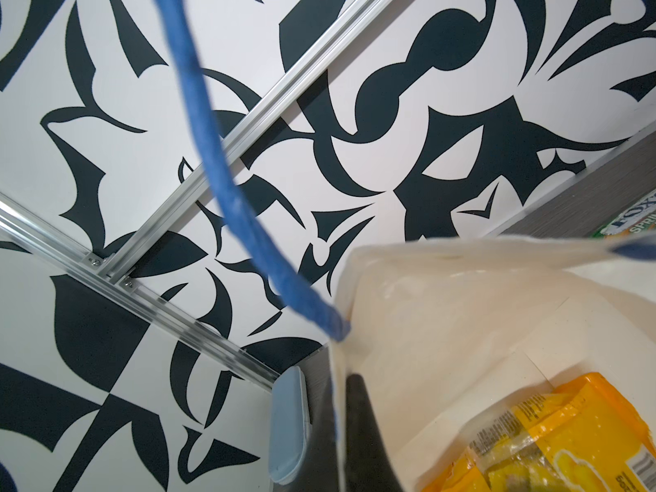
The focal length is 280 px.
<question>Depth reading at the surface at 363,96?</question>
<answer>391 mm</answer>
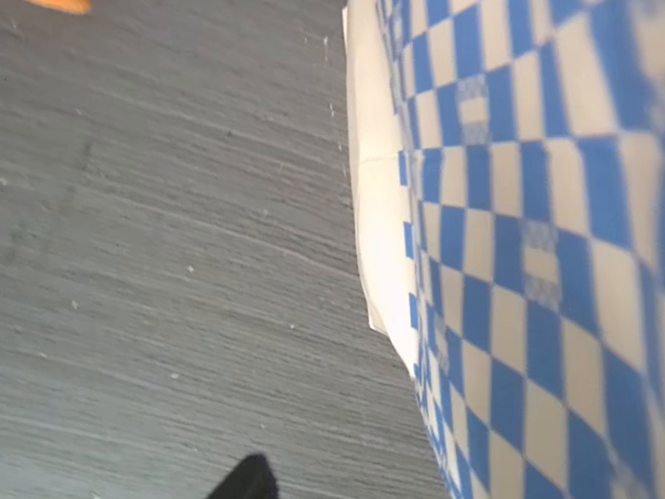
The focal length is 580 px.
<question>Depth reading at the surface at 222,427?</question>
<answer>309 mm</answer>
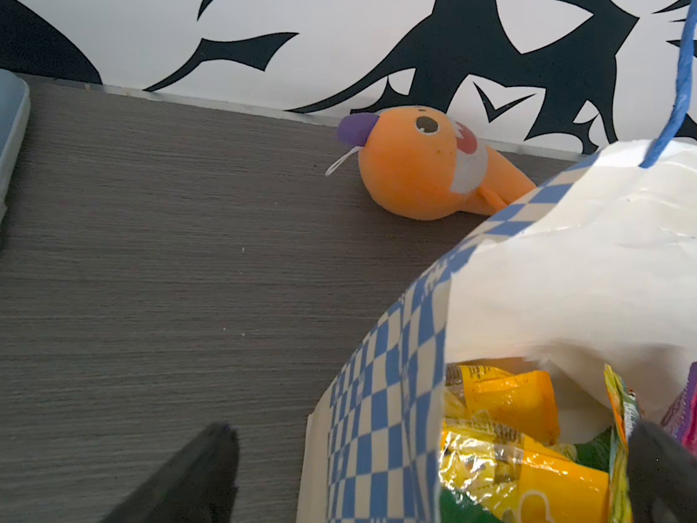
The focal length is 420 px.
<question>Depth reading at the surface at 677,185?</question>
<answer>150 mm</answer>
